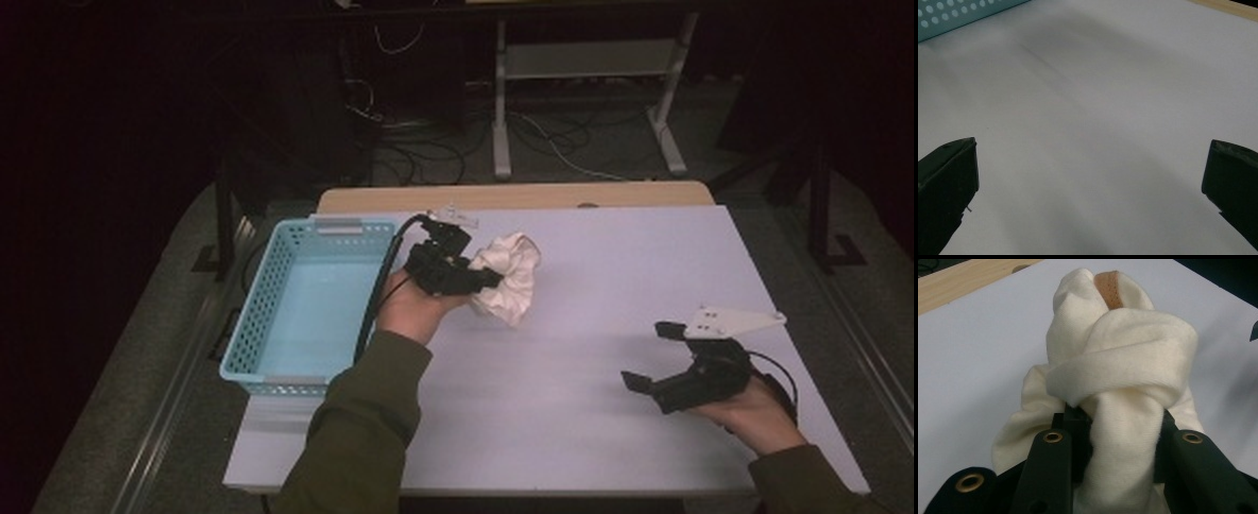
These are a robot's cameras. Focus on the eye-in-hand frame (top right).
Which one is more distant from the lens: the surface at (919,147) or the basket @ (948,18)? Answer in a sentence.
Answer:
From the camera's viewpoint, the farther of the surface at (919,147) and the basket @ (948,18) is the basket @ (948,18).
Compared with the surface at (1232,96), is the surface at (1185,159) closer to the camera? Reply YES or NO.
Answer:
YES
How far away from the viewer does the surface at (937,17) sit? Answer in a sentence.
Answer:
The surface at (937,17) is at a depth of 31.1 cm.
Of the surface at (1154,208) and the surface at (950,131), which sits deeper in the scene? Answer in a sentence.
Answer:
Of the surface at (1154,208) and the surface at (950,131), the camera is farther from the surface at (950,131).
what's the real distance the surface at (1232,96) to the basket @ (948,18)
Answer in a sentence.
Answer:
The distance from the surface at (1232,96) to the basket @ (948,18) is 38.1 cm.
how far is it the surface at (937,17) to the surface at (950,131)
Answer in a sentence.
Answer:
In the real scene, the surface at (937,17) and the surface at (950,131) are separated by 20.6 cm, point to point.
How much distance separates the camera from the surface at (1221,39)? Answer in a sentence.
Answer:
From the viewpoint of this photo, the surface at (1221,39) is 30.8 cm away.
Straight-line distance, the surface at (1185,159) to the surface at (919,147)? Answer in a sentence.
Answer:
Measured point to point, the surface at (1185,159) and the surface at (919,147) are 23.5 cm apart.
